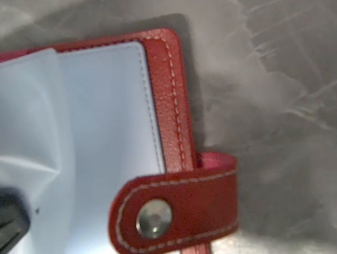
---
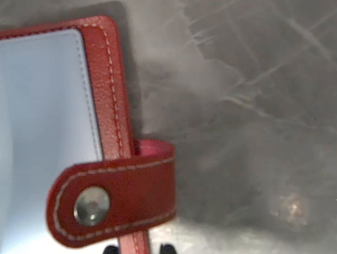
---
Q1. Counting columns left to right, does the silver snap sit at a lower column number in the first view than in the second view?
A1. No

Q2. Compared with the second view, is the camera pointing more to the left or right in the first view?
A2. Left

